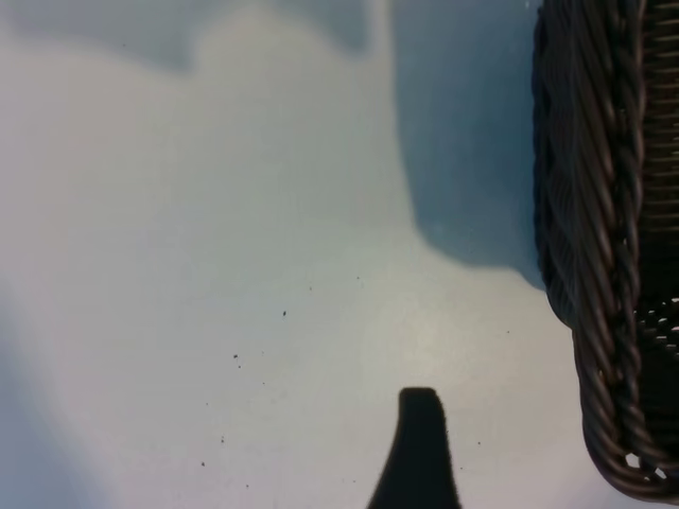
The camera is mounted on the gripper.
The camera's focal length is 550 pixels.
I want to know how far the spot at (x=2, y=263) is from the camera. Use centimetres. Just the number.
17.0

Camera-to-spot at (x=323, y=88) range (centimetres)? Just the number.
17.4

Estimate the camera's range to the spot at (x=375, y=170). Use centimetres. Just the number.
18.3

How much more distant from the viewpoint is the spot at (x=330, y=492) than the spot at (x=592, y=111) (centimetres)? Just the number.
8.1

Find the distance between the spot at (x=198, y=456) and the camera. Use centimetres. Just the number.
19.7

Camera-to-spot at (x=379, y=220) range (centimetres)? Just the number.
18.7

